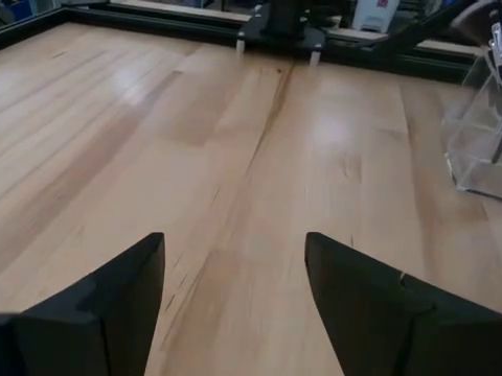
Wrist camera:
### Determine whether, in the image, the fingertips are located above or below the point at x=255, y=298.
above

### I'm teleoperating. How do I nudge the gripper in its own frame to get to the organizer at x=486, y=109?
right: 21.1cm, up: 2.6cm, forward: 17.6cm

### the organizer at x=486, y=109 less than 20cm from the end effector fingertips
no

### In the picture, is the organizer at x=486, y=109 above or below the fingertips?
above

